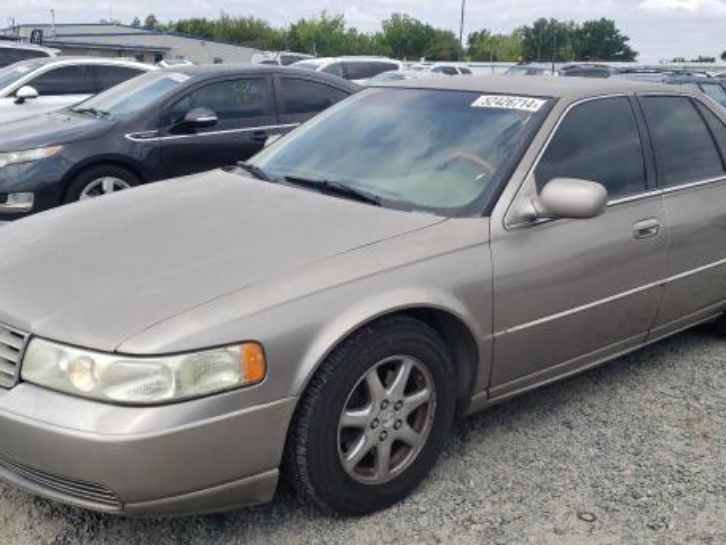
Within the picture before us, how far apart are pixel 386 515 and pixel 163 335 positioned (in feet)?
3.58

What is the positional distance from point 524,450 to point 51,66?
910 cm

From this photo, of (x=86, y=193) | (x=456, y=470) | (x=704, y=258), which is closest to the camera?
(x=456, y=470)

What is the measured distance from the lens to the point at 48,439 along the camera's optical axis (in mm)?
2344

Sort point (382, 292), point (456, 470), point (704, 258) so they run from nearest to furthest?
point (382, 292) → point (456, 470) → point (704, 258)

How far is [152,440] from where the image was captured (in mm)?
2307

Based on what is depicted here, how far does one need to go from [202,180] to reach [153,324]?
4.94 feet

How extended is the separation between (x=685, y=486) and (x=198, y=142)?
5071 millimetres

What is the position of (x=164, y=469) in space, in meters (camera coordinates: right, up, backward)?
(-0.57, -0.57, -2.35)

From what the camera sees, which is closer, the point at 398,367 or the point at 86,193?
the point at 398,367

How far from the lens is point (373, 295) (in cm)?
273

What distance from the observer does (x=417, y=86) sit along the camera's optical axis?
3.97 meters

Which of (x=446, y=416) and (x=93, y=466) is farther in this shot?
(x=446, y=416)

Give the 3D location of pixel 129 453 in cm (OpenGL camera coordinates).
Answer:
(-66, -51, -230)

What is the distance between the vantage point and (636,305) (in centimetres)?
370

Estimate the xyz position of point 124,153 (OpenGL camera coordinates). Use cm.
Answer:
(-193, 96, -673)

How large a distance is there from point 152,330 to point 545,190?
1581 mm

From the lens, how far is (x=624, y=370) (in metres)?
4.30

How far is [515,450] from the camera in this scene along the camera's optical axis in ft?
11.2

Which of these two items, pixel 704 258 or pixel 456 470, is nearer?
pixel 456 470

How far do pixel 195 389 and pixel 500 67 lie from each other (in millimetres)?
37430

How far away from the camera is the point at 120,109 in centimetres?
714

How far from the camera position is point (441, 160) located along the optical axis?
11.2 ft
